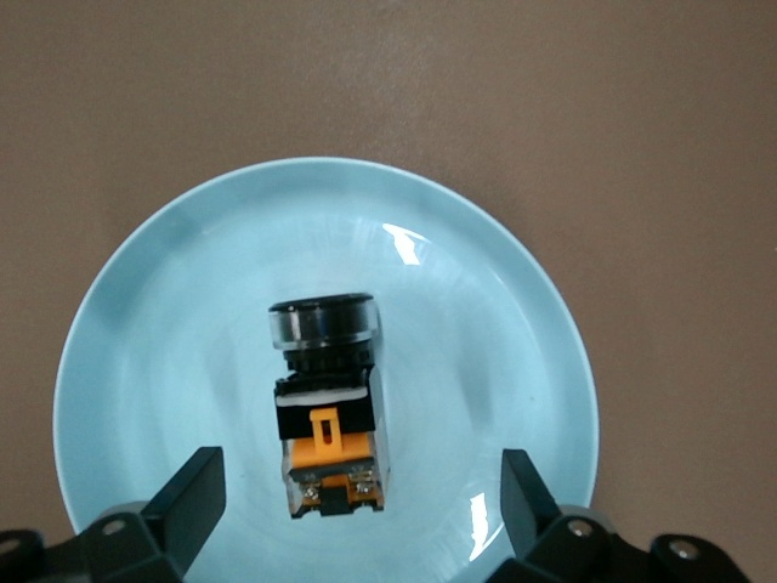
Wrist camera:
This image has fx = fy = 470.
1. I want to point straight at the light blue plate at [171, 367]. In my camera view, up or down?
up
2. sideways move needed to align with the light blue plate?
7.3 centimeters to the left
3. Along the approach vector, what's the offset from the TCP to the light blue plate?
1.5 centimeters
